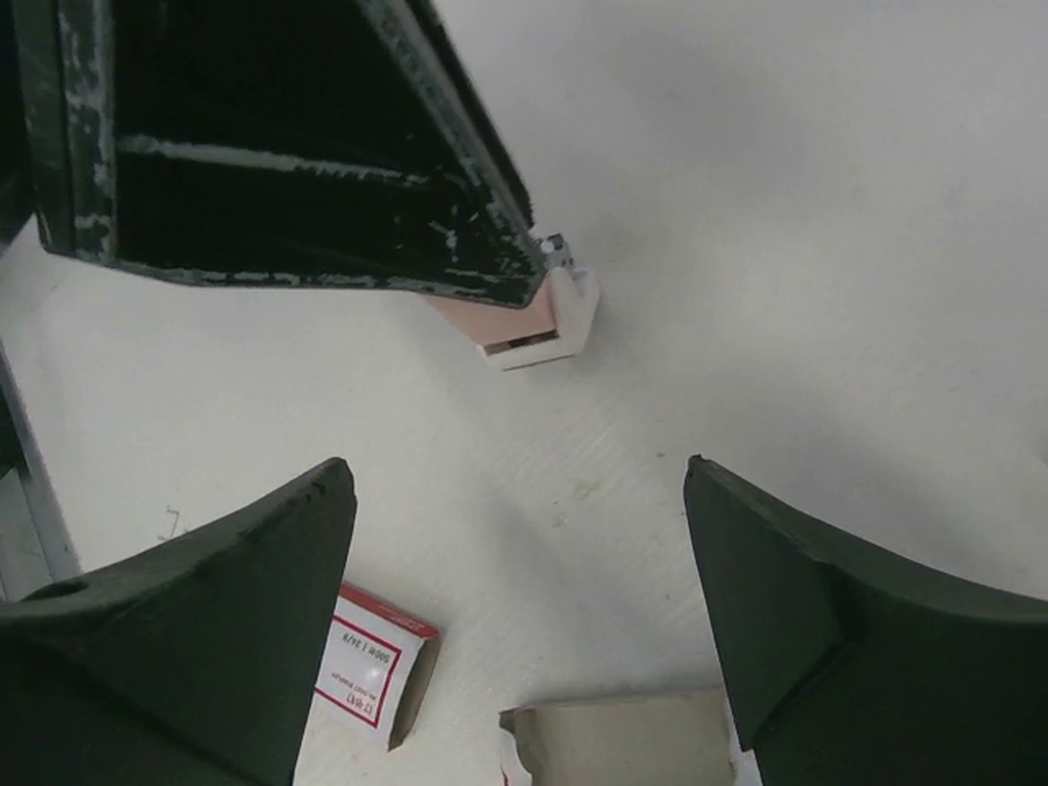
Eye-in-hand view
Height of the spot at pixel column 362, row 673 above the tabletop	16 millimeters
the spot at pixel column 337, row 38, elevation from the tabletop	149 millimeters
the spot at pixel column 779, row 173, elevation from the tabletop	0 millimeters
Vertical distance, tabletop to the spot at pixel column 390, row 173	129 millimeters
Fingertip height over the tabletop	71 millimeters
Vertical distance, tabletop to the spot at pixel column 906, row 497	0 millimeters
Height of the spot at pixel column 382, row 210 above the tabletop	124 millimeters
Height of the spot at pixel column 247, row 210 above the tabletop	137 millimeters
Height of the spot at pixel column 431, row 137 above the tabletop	130 millimeters
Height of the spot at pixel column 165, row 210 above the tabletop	146 millimeters
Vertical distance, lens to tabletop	208 millimeters
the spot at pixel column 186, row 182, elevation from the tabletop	147 millimeters
